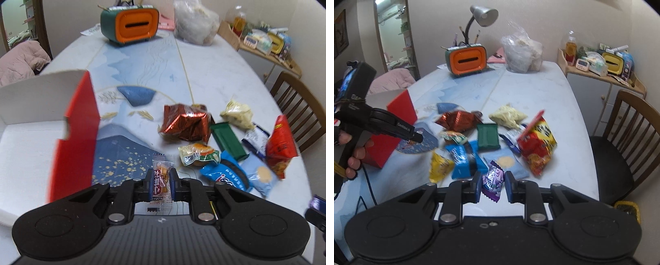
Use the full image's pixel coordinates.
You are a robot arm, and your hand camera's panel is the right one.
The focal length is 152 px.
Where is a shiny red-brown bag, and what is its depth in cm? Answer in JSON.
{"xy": [457, 120], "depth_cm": 33.0}
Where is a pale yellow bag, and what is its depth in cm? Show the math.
Location: (509, 115)
Edge pixels: (502, 126), (512, 107)
Size in pixels = sqrt((512 - 502)**2 + (126 - 107)**2) = 21 px
Real size ~ 5.1 cm
Distance from the camera = focal length * real size / size in pixels = 152 * 5.1 / 21 = 36.9 cm
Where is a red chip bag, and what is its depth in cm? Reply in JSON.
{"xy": [537, 145], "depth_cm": 25.3}
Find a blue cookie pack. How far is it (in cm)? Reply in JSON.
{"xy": [466, 161], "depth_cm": 26.4}
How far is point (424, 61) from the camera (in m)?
1.180
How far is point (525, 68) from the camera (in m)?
0.675
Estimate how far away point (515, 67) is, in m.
0.683
